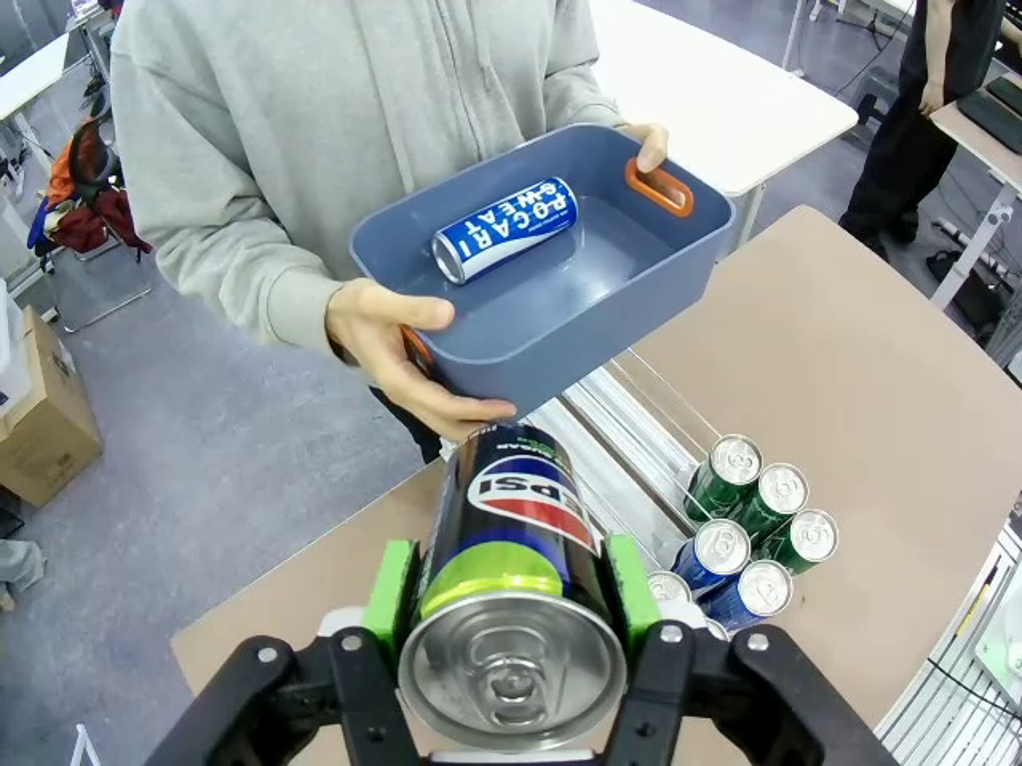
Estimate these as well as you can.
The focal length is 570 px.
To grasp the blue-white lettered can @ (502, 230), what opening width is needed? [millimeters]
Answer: Around 49mm across.
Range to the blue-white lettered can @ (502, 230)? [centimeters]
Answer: Maybe 49.3cm.
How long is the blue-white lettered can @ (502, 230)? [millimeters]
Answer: It measures roughly 141mm.
